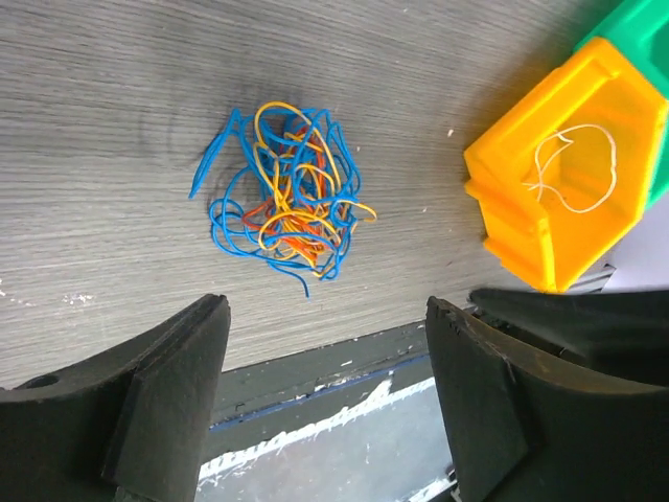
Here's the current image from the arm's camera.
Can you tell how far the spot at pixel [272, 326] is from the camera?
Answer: 0.299 m
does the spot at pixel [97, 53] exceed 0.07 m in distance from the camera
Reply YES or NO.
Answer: YES
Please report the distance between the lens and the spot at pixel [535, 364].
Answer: 0.083 m
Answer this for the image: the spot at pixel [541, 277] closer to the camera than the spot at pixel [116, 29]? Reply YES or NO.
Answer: NO
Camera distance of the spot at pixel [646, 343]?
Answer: 0.178 m
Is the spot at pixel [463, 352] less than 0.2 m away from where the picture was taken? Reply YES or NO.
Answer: YES
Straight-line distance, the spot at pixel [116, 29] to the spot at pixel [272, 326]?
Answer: 0.203 m
